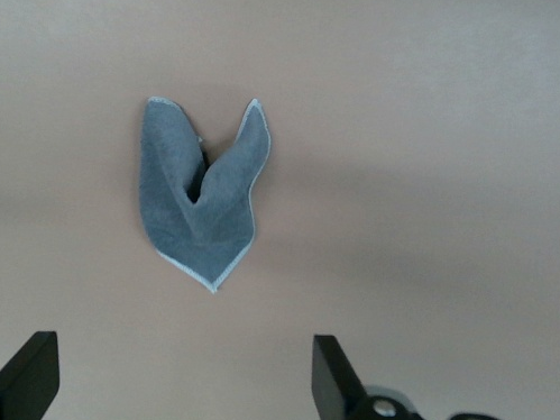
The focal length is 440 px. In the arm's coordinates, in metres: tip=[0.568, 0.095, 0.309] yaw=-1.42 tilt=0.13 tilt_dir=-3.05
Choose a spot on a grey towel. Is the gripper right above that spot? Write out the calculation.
Grey towel: at (196, 208)
Where the gripper would land: (205, 185)
Gap right in the picture: about -0.007 m
Gap up in the picture: about -0.016 m
Picture right, in the arm's axes = (cos(yaw), sin(yaw)) = (cos(-1.42), sin(-1.42)) = (0.150, -0.989)
Picture up, in the arm's axes = (-sin(yaw), cos(yaw)) = (0.989, 0.150)
Move = gap right * picture right + gap up * picture up = -0.007 * (0.150, -0.989) + (-0.016) * (0.989, 0.150) = (-0.017, 0.005) m
Target = tip + move = (0.568, 0.095) + (-0.017, 0.005) = (0.551, 0.100) m
Distance to move = sqrt((-0.017)^2 + 0.005^2) = 0.018 m
Lined up (within 0.02 m)? 0.018 < 0.02, so yes
